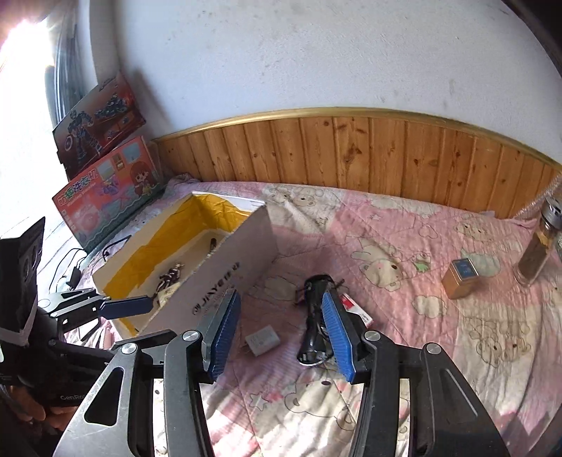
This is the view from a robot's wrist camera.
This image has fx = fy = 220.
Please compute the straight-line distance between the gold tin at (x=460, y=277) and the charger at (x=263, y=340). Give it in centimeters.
Around 31.5 cm, point to point.

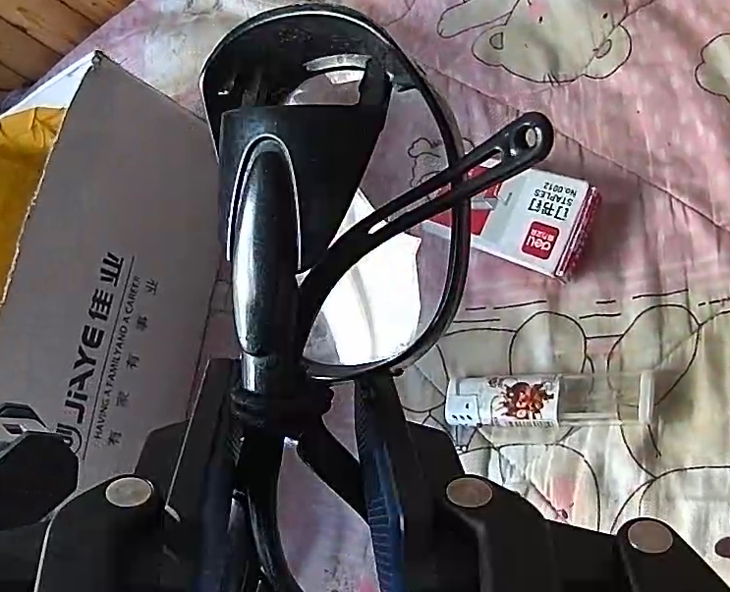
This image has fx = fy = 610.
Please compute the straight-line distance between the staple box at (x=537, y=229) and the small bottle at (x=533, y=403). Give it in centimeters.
Around 6.4 cm, point to point.

